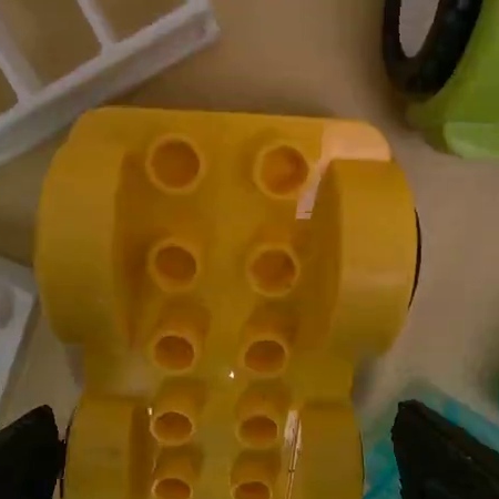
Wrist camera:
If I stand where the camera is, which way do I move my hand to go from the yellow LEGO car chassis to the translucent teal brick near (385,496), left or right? right
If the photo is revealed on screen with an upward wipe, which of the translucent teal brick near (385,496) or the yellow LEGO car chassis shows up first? the translucent teal brick
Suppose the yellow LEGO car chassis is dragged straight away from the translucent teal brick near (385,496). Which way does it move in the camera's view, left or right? left
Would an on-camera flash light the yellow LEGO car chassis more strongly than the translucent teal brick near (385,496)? yes
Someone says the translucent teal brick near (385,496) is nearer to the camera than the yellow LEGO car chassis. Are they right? no
